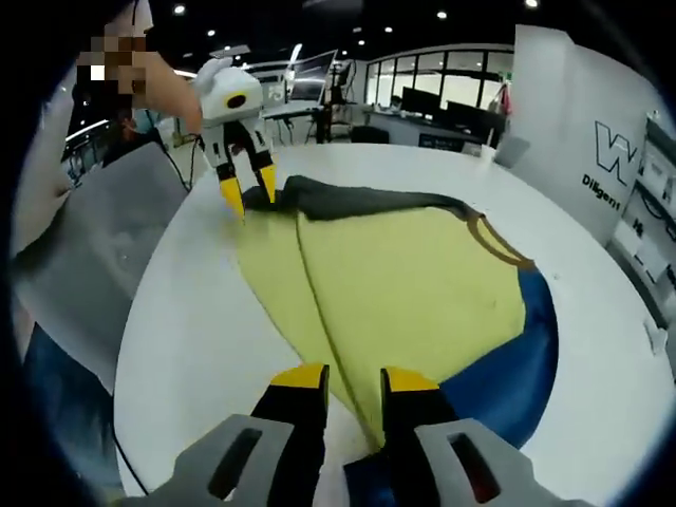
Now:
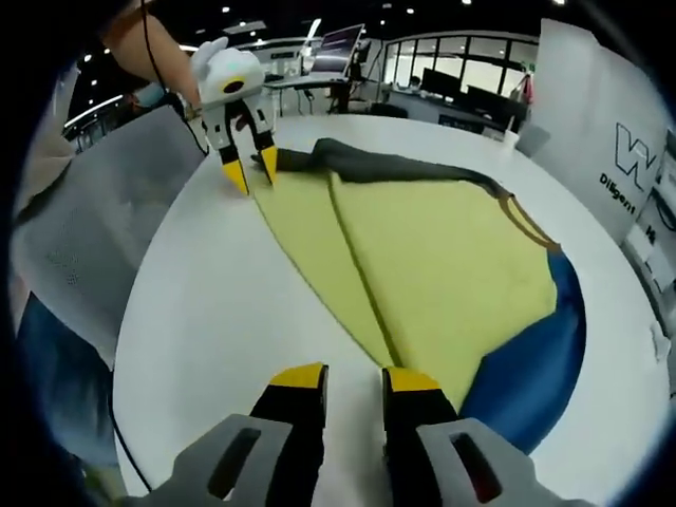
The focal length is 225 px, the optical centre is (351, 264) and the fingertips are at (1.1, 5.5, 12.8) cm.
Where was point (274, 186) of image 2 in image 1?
[247, 228]
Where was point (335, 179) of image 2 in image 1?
[301, 219]
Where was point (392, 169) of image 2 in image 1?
[359, 203]
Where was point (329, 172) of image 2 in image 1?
[296, 212]
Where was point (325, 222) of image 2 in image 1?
[292, 265]
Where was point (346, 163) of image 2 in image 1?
[314, 201]
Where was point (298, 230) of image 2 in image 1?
[266, 273]
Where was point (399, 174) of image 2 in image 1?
[366, 208]
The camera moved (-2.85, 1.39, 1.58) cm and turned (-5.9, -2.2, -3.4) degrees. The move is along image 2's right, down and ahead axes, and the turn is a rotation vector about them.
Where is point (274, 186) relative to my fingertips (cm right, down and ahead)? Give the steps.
Match in image 1: (247, 228)
Lens distortion: too large to triangulate
Estimated depth: about 26.7 cm
Right of the camera: about -10.0 cm
Down from the camera: about -10.1 cm
From the fingertips = (right, down, depth) - fingertips = (-10.0, -10.1, 26.7) - (1.1, 5.5, 12.8) = (-11.1, -15.6, 13.9) cm
If I closed now, would that point be between the fingertips? no
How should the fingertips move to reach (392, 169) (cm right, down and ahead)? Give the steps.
Match in image 1: (359, 203)
Lens distortion: too large to triangulate
Estimated depth: about 29.9 cm
Right of the camera: about 5.9 cm
Down from the camera: about -13.6 cm
From the fingertips = (right, down, depth) - fingertips = (5.9, -13.6, 29.9) - (1.1, 5.5, 12.8) = (4.8, -19.1, 17.1) cm
If I closed now, would that point be between the fingertips? no
